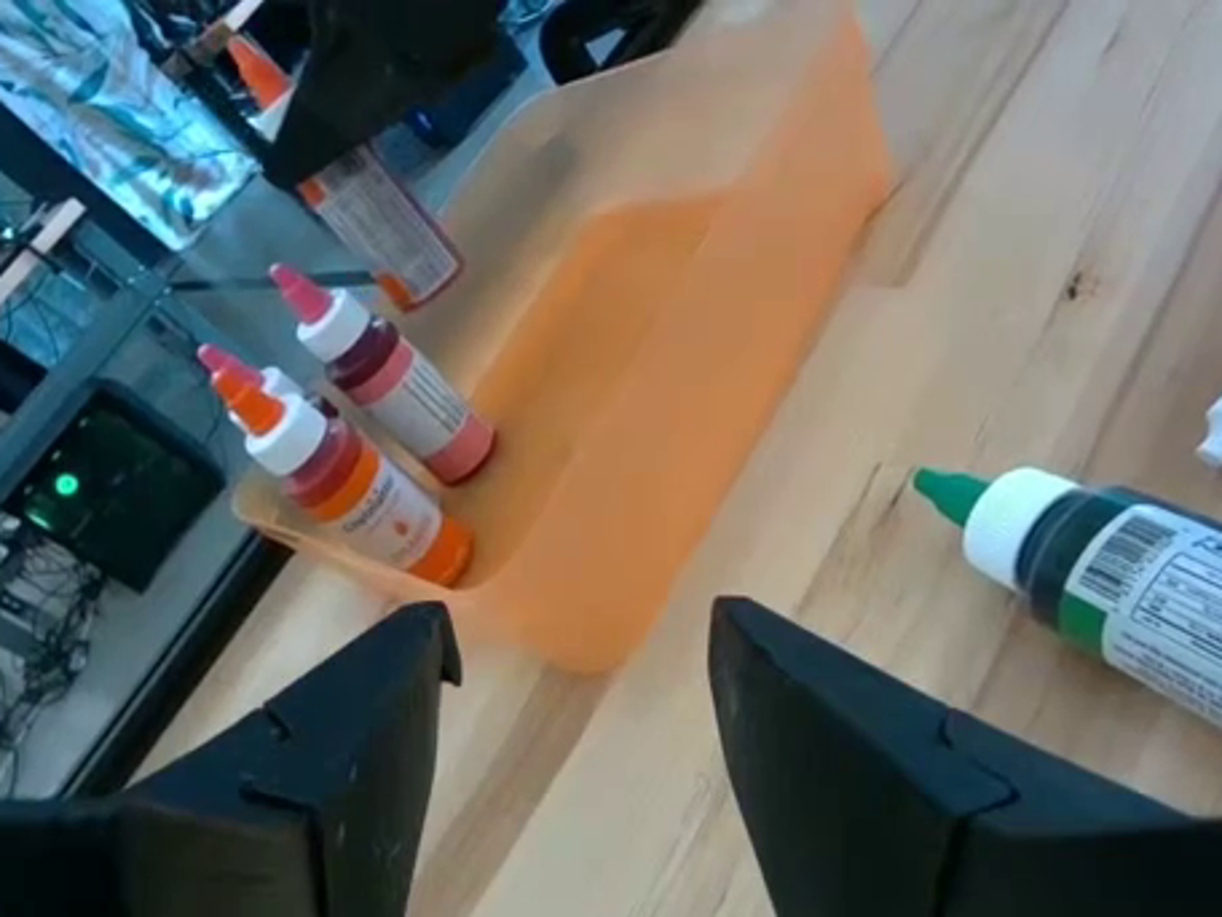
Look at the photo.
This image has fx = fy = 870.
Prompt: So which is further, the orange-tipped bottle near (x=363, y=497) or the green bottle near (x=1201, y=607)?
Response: orange-tipped bottle

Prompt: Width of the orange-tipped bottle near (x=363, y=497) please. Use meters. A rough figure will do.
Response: 0.03

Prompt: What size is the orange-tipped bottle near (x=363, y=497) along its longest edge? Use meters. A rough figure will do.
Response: 0.12

